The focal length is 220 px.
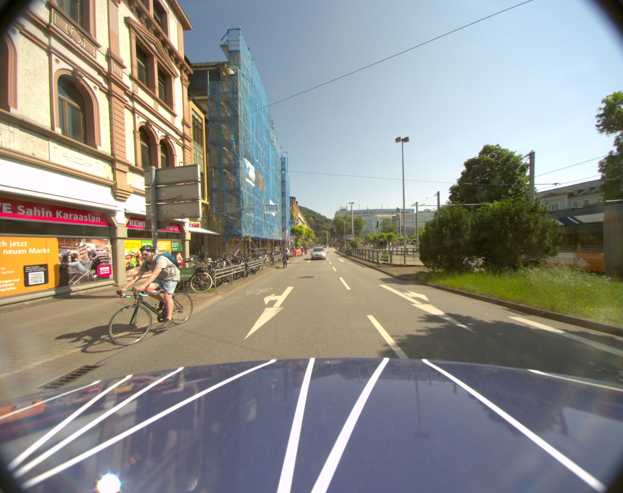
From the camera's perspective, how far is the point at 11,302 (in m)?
6.02

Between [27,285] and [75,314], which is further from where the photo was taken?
[27,285]

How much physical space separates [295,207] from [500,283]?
73.8 m

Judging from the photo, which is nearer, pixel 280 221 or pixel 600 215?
pixel 600 215

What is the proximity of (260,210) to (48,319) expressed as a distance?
19.2 m

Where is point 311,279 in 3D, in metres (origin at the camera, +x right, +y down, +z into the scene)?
(-0.06, 1.53, 11.19)

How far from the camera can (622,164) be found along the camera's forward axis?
23363 mm

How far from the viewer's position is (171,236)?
13.8 m

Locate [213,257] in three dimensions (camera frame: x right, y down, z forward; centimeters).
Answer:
(-890, 76, 1958)

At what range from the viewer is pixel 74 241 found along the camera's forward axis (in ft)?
25.0

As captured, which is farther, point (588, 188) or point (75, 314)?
point (588, 188)

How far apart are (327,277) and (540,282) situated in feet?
25.1

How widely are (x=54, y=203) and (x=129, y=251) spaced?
3.52m

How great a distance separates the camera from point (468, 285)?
7226 millimetres

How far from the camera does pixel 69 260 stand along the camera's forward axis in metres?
7.45

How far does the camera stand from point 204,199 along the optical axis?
56.7 feet

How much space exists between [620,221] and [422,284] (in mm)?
9335

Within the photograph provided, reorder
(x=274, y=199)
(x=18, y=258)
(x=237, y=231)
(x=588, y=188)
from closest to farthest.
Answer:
(x=18, y=258) < (x=237, y=231) < (x=274, y=199) < (x=588, y=188)

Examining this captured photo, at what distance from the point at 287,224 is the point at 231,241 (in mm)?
17629

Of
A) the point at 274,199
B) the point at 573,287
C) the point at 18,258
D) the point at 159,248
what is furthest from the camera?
the point at 274,199

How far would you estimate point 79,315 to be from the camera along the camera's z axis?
5.74 m

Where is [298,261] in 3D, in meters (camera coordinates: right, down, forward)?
(-1.70, 1.43, 25.55)

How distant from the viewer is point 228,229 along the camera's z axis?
19236 mm
